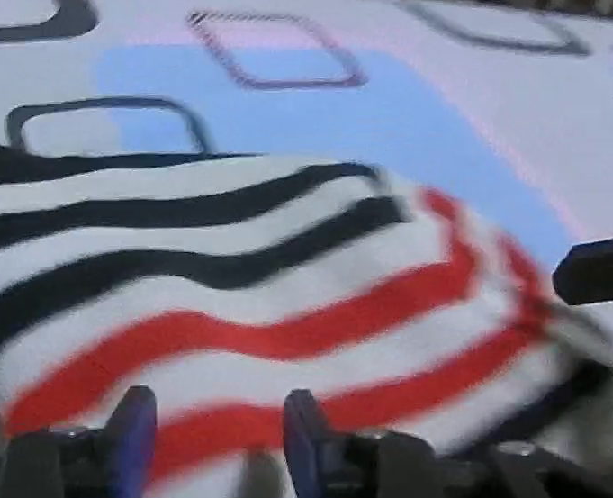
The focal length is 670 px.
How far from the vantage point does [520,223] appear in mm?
383

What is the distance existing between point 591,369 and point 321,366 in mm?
107

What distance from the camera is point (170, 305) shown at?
0.661 ft

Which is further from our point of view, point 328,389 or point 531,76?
point 531,76

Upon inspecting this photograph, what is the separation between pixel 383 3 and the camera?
609mm

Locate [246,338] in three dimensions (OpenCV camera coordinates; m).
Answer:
(-0.019, 0.028, 0.207)

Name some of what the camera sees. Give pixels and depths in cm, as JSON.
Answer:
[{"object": "striped garment", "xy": [243, 281], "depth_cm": 23.4}]

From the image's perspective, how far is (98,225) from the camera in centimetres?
22.6

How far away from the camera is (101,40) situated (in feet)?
1.35

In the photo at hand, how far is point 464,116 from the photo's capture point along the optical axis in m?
0.47

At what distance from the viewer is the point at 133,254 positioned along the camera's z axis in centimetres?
21.9

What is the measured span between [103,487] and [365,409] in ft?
0.39

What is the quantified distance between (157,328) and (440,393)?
0.10 m

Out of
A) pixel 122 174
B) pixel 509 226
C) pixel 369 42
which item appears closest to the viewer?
pixel 122 174

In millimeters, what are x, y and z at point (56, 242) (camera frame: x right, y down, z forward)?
(-82, -2, 209)

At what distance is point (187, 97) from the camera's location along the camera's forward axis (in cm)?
38.4

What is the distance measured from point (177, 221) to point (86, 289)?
0.06m
